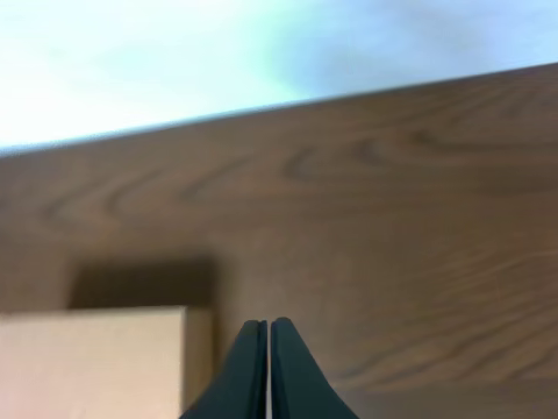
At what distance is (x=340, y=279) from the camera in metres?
0.435

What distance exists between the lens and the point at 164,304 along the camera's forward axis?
45.2cm

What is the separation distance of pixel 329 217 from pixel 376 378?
184 millimetres

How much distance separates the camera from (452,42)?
41.5 centimetres

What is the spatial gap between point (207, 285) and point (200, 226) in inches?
2.95

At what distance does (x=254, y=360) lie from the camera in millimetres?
70

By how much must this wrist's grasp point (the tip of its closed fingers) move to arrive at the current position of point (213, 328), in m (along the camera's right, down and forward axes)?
(-0.073, 0.103, 0.337)

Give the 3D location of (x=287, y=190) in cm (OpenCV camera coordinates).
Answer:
(1.1, -2.4, 47.3)

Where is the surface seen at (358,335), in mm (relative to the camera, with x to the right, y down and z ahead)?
(87, 138, 416)

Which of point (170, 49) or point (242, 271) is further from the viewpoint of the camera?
point (242, 271)

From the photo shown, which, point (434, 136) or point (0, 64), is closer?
point (0, 64)

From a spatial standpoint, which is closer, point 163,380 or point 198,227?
point 163,380

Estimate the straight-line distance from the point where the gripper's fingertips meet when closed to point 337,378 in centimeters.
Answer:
35.0

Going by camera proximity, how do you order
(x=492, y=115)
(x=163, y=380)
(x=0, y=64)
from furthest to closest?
(x=492, y=115), (x=0, y=64), (x=163, y=380)

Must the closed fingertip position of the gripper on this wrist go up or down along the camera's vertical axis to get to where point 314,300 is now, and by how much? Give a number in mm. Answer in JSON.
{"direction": "down", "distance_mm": 70}

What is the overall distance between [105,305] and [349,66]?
411 millimetres

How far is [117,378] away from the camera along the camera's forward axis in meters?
0.334

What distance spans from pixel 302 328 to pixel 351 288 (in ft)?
0.235

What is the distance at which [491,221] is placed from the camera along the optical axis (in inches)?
16.99

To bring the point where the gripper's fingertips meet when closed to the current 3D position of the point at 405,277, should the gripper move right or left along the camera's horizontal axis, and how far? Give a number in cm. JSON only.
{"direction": "right", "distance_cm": 14.4}

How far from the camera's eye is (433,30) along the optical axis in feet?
1.288

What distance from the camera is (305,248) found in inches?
17.71

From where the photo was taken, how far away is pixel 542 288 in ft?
1.332

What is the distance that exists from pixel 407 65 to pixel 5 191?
569mm

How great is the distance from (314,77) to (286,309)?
27.3 cm

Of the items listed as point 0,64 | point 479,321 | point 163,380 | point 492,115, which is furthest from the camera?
point 492,115

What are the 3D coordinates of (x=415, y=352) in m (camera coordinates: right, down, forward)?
(0.145, 0.151, 0.404)
